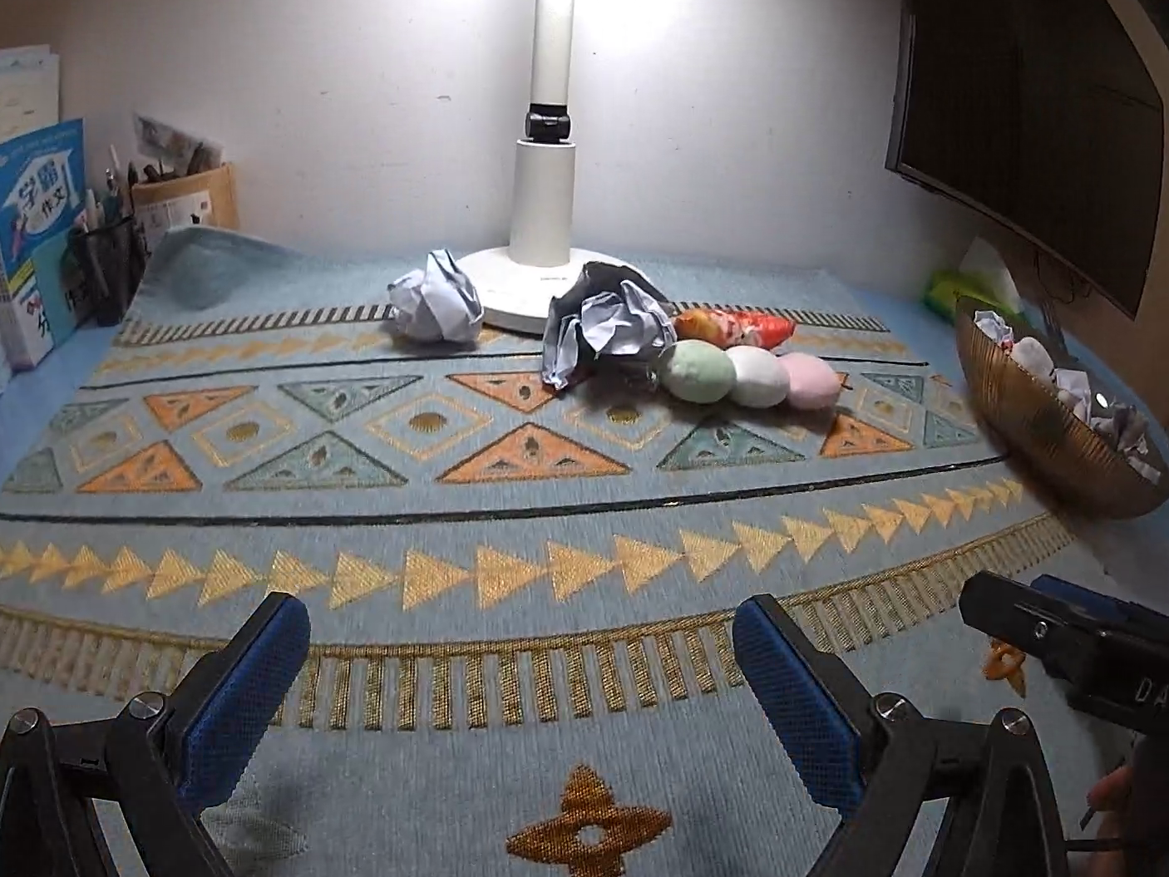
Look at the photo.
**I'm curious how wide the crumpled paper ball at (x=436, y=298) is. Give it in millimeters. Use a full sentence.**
The real width of the crumpled paper ball at (x=436, y=298) is roughly 51 millimeters.

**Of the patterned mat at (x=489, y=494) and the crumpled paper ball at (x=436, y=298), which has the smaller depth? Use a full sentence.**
Between the patterned mat at (x=489, y=494) and the crumpled paper ball at (x=436, y=298), the lens is nearest to the patterned mat.

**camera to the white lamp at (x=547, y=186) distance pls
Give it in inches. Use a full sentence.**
The camera is separated from the white lamp at (x=547, y=186) by 13.5 inches.

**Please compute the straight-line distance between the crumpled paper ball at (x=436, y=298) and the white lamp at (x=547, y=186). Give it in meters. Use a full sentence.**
The direct distance between the crumpled paper ball at (x=436, y=298) and the white lamp at (x=547, y=186) works out to 0.144 meters.

